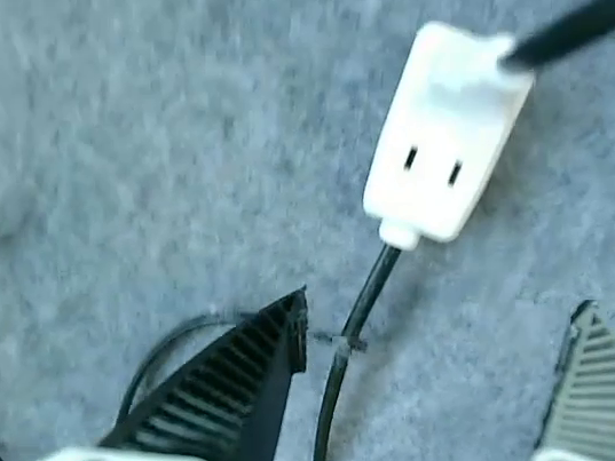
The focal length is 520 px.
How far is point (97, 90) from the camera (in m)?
0.157
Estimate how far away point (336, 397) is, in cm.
18.4
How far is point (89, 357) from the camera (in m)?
0.200
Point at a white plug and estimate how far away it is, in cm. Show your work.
Location: (455, 106)
Edge pixels: (387, 117), (498, 158)
Span in pixels = sqrt((498 - 387)^2 + (158 - 117)^2) = 118 px
Physical span ≈ 2.9 cm
Depth = focal length * physical span / span in pixels = 520 * 2.9 / 118 = 12.8 cm
